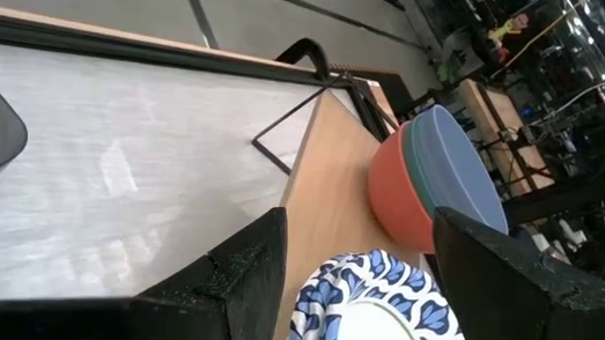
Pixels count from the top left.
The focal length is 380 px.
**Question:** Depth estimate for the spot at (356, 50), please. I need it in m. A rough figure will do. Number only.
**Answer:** 3.49

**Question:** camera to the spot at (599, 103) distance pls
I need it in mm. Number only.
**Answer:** 3542

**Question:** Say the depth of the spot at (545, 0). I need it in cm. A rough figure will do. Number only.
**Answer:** 369

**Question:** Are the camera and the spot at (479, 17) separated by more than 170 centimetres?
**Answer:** Yes.

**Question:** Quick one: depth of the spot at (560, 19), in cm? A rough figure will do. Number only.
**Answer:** 365

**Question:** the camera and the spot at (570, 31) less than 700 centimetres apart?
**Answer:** Yes.

